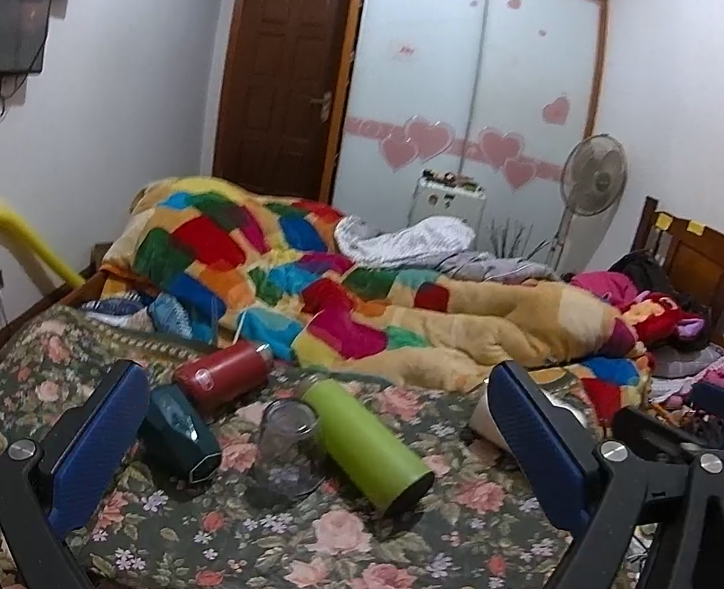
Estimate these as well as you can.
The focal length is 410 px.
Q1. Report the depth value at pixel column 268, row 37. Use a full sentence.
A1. The camera depth at pixel column 268, row 37 is 2.43m.

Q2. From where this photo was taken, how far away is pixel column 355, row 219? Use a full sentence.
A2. The distance between the lens and pixel column 355, row 219 is 1.29m.

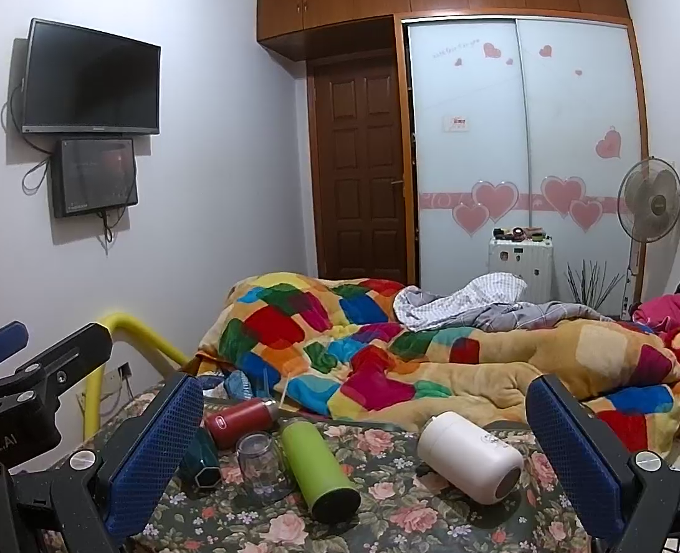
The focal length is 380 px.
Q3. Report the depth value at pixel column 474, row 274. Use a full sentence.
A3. The camera depth at pixel column 474, row 274 is 2.33m.

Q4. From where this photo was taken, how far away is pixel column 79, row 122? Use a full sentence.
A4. The distance between the lens and pixel column 79, row 122 is 1.13m.

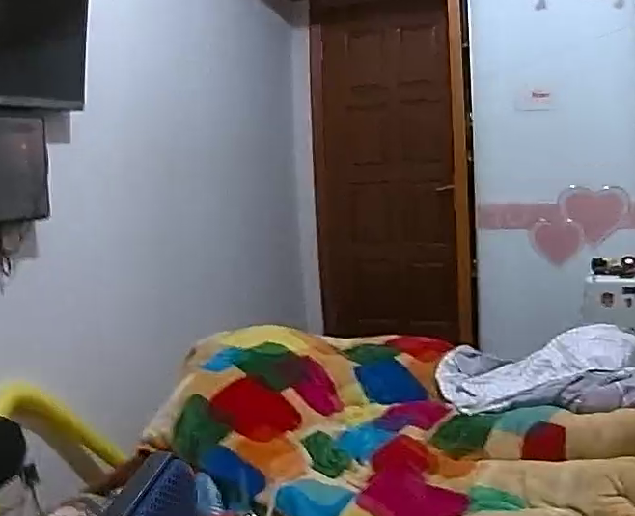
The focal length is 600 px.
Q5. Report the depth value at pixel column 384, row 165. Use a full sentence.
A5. The camera depth at pixel column 384, row 165 is 3.14m.

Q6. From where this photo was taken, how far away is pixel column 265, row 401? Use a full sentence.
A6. The distance between the lens and pixel column 265, row 401 is 1.12m.

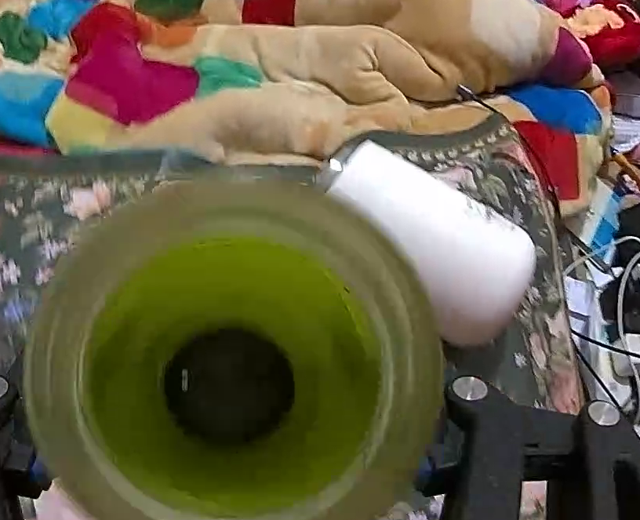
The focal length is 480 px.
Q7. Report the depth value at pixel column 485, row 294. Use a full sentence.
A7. The camera depth at pixel column 485, row 294 is 0.26m.

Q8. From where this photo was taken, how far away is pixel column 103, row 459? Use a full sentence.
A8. The distance between the lens and pixel column 103, row 459 is 0.07m.

